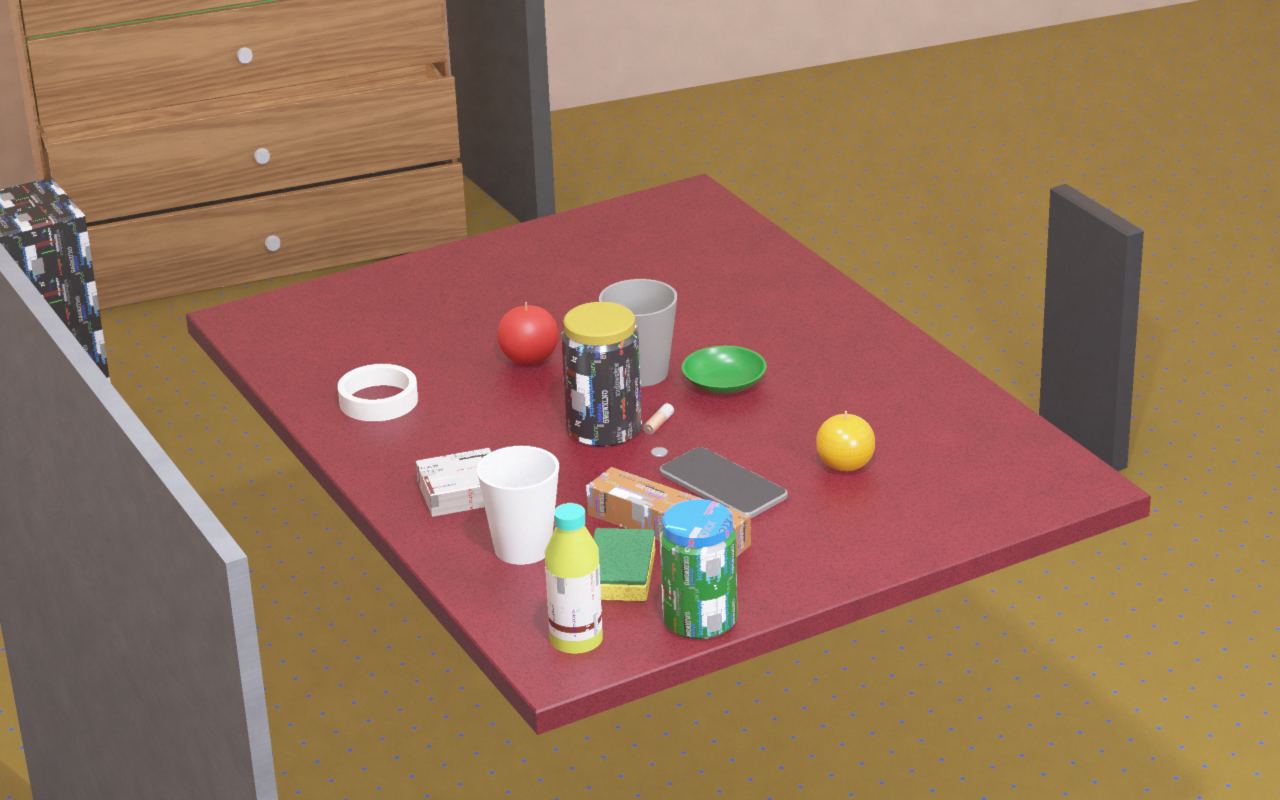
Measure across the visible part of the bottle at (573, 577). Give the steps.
True size ≈ 5.3 cm
Endpoints: (546, 579), (599, 577)
Size in pixels = √((599 - 546)² + (579 - 577)²) = 53 px
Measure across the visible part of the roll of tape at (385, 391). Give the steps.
True size ≈ 8.9 cm
Endpoints: (339, 395), (416, 389)
Size in pixels = √((416 - 339)² + (395 - 389)²) = 77 px
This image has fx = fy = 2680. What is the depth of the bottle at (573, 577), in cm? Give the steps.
Distance = focal length × true size / size in pixels = 2680 × 5.3 / 53 = 268.0 cm
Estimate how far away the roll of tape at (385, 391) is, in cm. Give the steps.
Distance = focal length × true size / size in pixels = 2680 × 8.9 / 77 = 309.8 cm
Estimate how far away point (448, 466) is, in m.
2.958
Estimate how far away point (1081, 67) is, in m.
5.578
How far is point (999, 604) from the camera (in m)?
3.906
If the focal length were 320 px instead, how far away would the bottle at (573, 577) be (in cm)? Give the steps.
Distance = focal length × true size / size in pixels = 320 × 5.3 / 53 = 32.0 cm
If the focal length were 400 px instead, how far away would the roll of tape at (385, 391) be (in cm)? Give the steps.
Distance = focal length × true size / size in pixels = 400 × 8.9 / 77 = 46.2 cm
